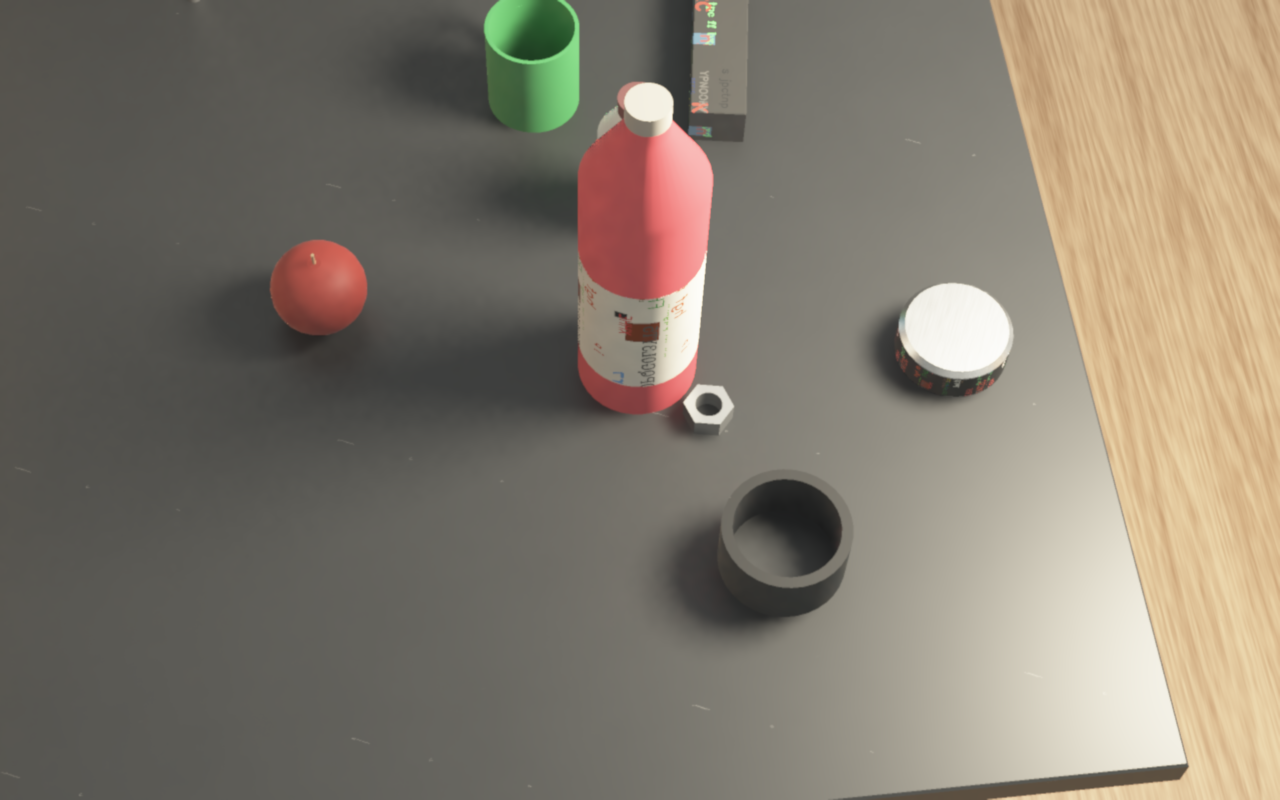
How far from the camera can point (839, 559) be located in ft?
4.644

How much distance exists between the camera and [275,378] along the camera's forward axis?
1533mm

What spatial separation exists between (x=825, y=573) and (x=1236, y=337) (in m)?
1.256

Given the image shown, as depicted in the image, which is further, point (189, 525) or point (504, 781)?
point (189, 525)

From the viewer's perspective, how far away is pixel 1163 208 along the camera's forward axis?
2.594 metres

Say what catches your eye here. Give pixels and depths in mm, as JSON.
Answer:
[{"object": "can", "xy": [953, 339], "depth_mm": 1524}, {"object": "nut", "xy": [711, 398], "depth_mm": 1523}]

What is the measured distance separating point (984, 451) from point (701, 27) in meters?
0.422

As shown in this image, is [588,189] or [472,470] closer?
[588,189]

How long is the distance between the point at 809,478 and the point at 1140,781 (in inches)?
12.05

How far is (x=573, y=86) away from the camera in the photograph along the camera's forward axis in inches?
64.37

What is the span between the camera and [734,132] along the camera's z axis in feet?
5.391

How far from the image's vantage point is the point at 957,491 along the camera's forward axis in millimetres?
1499

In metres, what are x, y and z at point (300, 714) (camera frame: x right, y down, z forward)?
(-0.230, 0.213, 1.400)

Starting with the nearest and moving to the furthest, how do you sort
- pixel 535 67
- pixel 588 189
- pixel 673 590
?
pixel 588 189 < pixel 673 590 < pixel 535 67

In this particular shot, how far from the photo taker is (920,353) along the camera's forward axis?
151.7 centimetres

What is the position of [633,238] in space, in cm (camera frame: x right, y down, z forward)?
(-0.4, -10.4, 133.1)

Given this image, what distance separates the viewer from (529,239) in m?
1.602

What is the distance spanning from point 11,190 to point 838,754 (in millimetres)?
775
